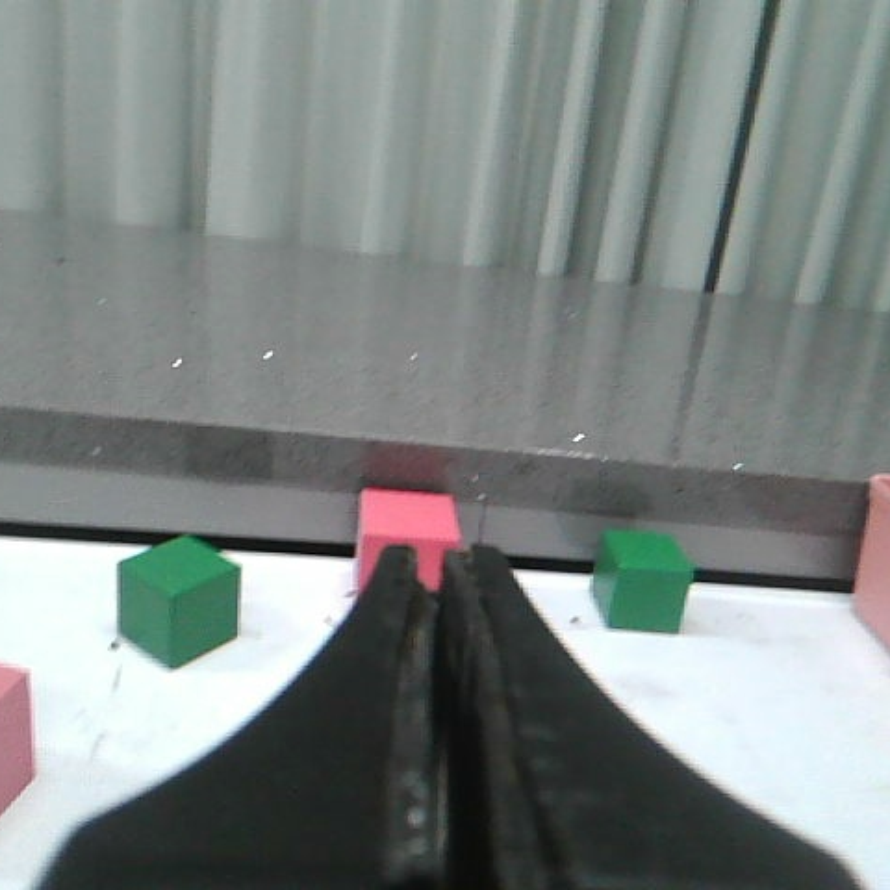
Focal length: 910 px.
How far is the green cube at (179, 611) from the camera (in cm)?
50.5
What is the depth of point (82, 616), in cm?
53.0
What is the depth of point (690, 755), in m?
0.485
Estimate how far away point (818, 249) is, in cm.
125.4
